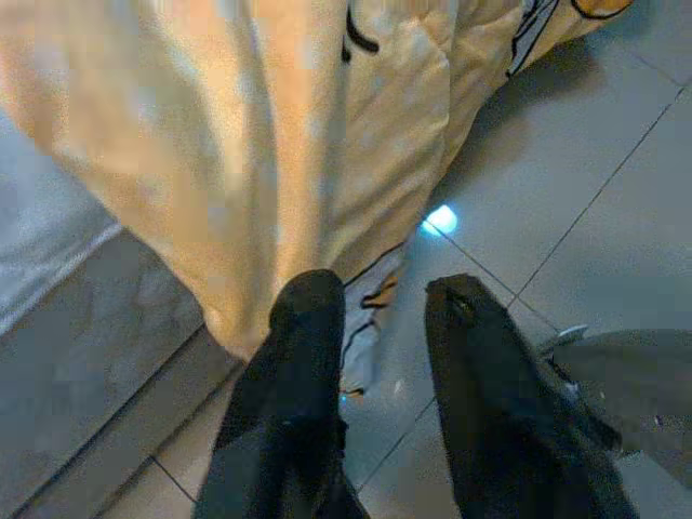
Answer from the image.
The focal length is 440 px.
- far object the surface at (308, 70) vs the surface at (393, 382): the surface at (393, 382)
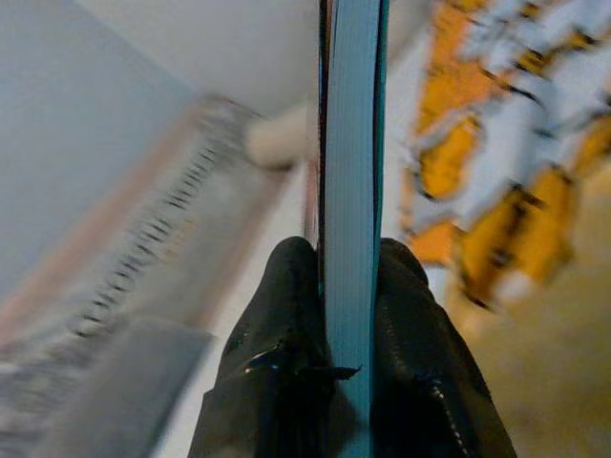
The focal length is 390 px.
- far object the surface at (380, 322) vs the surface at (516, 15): the surface at (516, 15)
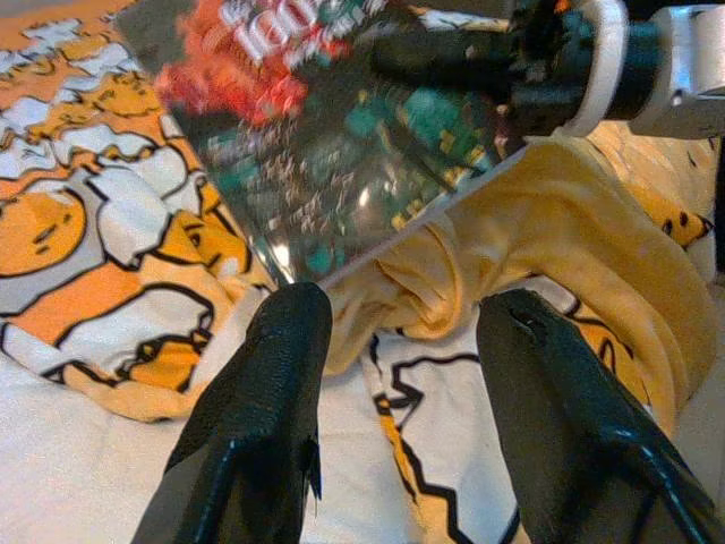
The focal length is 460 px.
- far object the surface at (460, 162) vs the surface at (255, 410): the surface at (460, 162)
